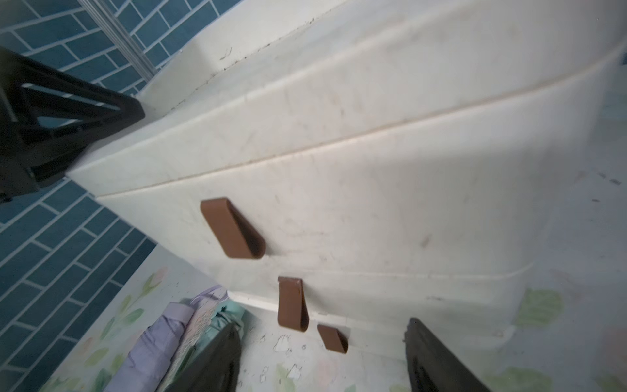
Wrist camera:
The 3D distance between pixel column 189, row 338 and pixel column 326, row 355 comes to 23.8 centimetres.
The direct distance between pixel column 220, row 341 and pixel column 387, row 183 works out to 7.9 centimetres.
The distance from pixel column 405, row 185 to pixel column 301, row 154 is 3.5 centimetres.
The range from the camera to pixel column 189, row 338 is 34.7 centimetres.
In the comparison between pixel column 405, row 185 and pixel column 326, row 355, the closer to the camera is pixel column 405, row 185.
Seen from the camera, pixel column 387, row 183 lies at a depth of 7.1 centimetres.
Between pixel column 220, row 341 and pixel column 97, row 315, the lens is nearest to pixel column 220, row 341.
